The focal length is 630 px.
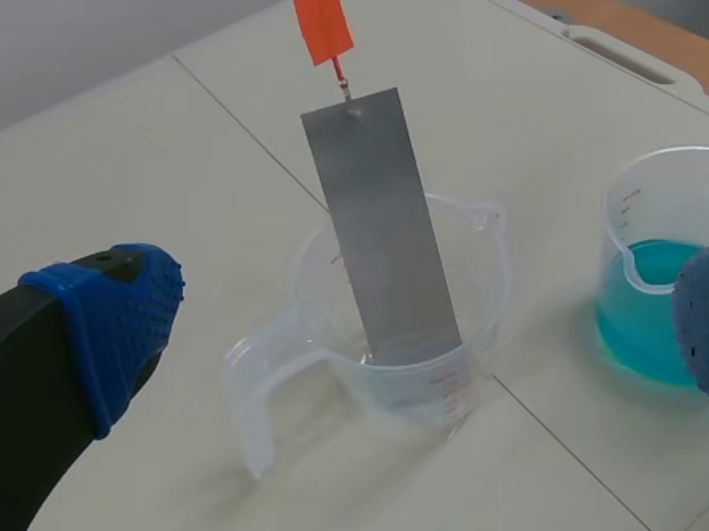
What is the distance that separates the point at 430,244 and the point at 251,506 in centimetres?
15.0

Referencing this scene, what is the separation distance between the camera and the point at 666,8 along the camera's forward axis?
1.263 m

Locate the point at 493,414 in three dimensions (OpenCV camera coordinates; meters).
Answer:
(0.070, 0.074, 0.312)

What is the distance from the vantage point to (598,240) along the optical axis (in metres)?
0.372

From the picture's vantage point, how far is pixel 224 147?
0.473 m

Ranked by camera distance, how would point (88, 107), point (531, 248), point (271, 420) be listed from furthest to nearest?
1. point (88, 107)
2. point (531, 248)
3. point (271, 420)

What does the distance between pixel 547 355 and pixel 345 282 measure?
114mm

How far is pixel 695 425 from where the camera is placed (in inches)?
11.58

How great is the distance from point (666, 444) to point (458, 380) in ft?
0.334

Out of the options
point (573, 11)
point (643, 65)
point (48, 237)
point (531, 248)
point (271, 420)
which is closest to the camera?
point (271, 420)

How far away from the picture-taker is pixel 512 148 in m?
0.432

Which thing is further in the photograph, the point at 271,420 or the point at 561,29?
the point at 561,29

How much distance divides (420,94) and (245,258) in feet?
0.640

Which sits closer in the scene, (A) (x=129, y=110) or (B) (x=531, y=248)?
(B) (x=531, y=248)

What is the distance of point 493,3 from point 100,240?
39.1cm

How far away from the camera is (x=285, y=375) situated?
24.8 cm

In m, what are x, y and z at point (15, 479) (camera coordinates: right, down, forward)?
(-0.043, 0.027, 0.080)

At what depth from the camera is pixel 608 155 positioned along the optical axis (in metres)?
0.417

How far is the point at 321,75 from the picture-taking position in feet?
1.694

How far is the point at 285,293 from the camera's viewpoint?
378 millimetres

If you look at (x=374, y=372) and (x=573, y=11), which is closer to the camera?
(x=374, y=372)

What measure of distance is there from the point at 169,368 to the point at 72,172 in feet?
0.687

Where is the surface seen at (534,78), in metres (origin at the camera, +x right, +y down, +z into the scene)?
(0.140, -0.146, 0.479)
